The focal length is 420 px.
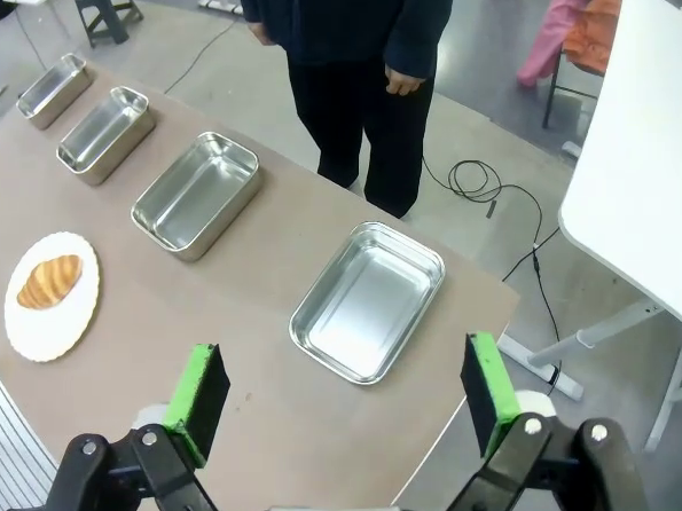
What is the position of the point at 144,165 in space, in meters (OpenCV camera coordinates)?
(-0.339, -0.157, 0.651)

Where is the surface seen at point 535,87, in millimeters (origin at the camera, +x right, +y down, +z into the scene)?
(1022, -879, 1878)

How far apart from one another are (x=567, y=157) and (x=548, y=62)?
466mm

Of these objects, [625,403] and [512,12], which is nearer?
[625,403]

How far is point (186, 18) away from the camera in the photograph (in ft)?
7.498

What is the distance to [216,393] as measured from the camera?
12.7 centimetres

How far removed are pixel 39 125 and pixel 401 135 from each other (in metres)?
0.906

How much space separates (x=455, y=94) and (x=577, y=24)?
70.5 centimetres

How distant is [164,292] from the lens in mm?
554

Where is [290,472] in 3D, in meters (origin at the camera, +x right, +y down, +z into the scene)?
(-0.060, 0.263, 0.451)

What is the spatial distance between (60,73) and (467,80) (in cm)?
179.8

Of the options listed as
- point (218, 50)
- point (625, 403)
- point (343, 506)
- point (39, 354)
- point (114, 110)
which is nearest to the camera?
point (343, 506)

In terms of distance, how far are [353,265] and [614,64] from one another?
788 millimetres

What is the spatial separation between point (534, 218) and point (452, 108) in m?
0.658

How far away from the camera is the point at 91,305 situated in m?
0.537

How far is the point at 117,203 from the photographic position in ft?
2.047

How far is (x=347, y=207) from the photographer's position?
23.28 inches

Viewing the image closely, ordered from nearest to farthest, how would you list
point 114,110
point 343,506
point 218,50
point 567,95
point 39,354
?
point 343,506 < point 39,354 < point 114,110 < point 567,95 < point 218,50

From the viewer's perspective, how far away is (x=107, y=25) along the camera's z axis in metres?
2.249

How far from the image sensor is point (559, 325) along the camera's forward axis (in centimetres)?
139.1

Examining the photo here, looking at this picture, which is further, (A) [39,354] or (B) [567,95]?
(B) [567,95]

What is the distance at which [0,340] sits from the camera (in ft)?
1.750
